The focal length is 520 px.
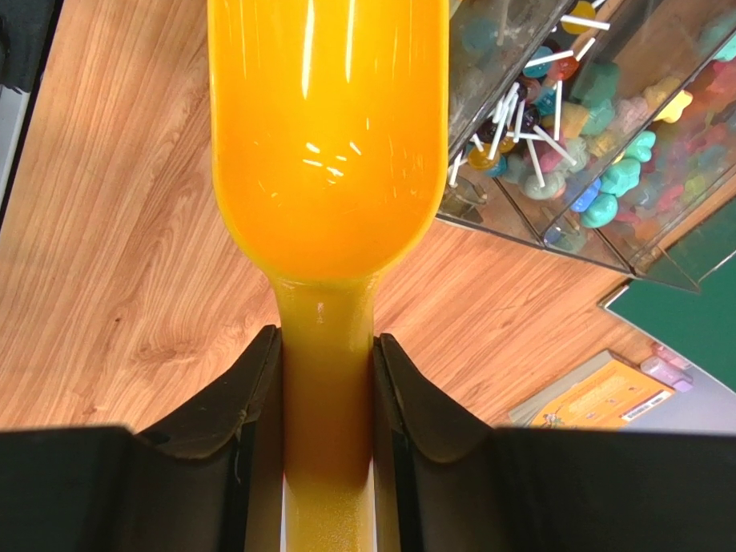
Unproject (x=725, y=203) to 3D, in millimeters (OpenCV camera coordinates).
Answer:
(274, -55, 412)

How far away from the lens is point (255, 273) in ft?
1.046

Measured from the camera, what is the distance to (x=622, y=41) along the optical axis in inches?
10.74

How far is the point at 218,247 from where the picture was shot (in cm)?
29.5

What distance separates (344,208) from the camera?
10.4 centimetres

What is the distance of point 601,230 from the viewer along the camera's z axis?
13.40 inches

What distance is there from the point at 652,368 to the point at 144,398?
1.727 ft

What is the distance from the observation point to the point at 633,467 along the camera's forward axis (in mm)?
33

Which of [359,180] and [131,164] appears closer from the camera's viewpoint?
[359,180]

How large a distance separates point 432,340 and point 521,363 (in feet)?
0.423

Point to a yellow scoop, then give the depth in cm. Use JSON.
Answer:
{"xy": [328, 122], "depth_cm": 10.0}

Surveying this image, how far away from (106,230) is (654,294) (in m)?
0.437

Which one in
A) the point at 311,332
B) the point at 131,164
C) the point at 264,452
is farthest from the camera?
the point at 131,164

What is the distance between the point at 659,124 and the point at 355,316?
11.47 inches

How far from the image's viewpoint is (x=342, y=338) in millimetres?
112

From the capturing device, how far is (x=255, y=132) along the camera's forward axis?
0.330 feet

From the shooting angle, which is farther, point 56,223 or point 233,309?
point 233,309

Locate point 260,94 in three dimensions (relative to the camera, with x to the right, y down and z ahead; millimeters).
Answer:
(-21, -35, 99)
